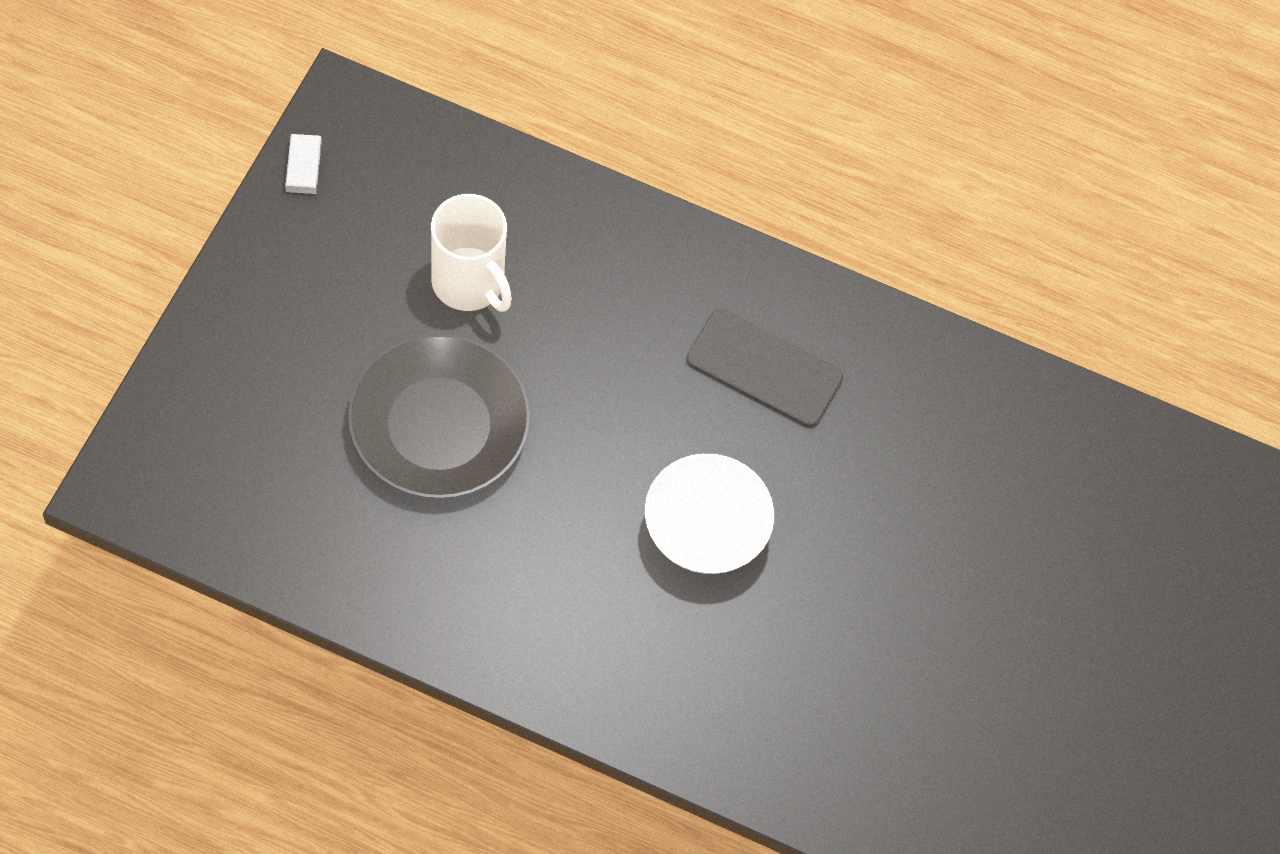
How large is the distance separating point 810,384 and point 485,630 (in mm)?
444

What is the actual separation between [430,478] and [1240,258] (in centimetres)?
151.8

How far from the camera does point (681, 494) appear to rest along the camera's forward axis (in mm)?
2740

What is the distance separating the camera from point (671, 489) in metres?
2.732

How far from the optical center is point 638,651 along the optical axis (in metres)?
2.674

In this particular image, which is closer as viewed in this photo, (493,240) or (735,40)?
(493,240)

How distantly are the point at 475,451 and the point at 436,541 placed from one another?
0.108m

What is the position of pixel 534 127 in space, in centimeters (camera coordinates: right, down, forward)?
(-15.1, -42.9, 376.7)

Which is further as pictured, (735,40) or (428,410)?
(735,40)

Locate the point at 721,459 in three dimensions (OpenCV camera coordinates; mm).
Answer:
(84, 34, 2725)

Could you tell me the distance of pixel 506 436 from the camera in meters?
2.751

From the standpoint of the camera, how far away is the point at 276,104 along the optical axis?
3.752 metres

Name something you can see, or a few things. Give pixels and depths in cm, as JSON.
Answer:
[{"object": "plate", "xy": [438, 415], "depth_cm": 276.5}, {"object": "mug", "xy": [469, 254], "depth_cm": 285.0}]

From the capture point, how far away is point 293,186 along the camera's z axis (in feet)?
9.376

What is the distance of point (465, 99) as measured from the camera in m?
3.778

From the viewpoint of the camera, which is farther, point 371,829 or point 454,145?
point 371,829

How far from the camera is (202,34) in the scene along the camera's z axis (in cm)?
379.3

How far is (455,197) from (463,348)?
160 mm
